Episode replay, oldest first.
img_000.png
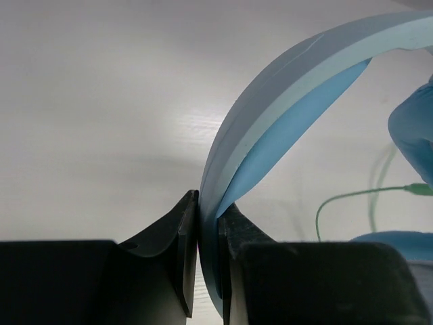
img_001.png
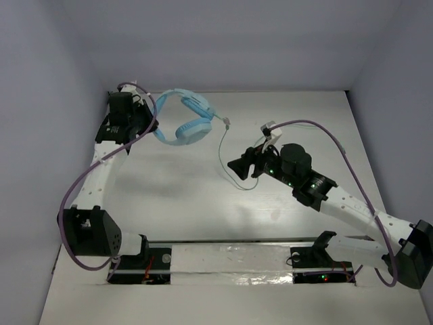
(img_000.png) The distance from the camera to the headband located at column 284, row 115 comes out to 9.8 centimeters.
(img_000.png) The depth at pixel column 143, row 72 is 33.3 centimeters.
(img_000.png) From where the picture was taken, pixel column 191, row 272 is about 11.0 centimeters away.
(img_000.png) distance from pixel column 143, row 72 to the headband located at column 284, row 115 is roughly 28.2 centimeters
